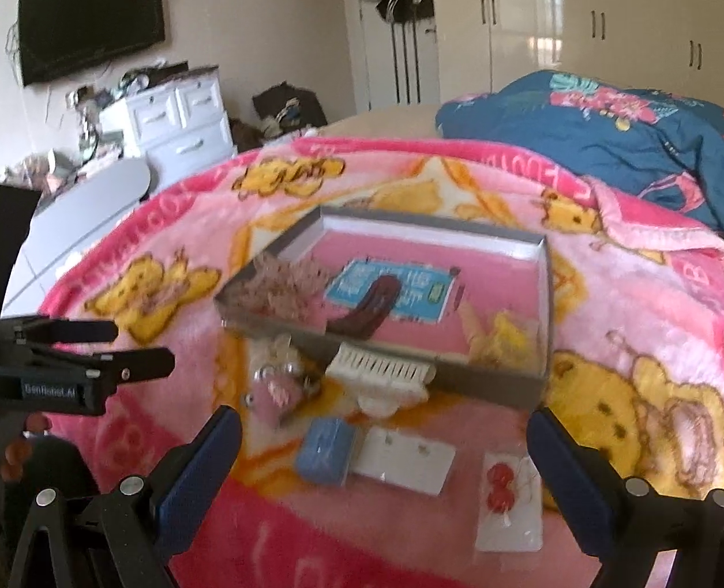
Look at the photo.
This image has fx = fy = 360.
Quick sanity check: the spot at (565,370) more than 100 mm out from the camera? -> yes
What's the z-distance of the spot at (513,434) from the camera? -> 224 mm or so.
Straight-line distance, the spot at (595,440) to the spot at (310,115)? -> Somewhere around 2376 mm.
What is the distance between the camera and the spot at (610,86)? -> The spot at (610,86) sits about 511 mm away.
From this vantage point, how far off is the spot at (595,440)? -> It's 200 mm away.
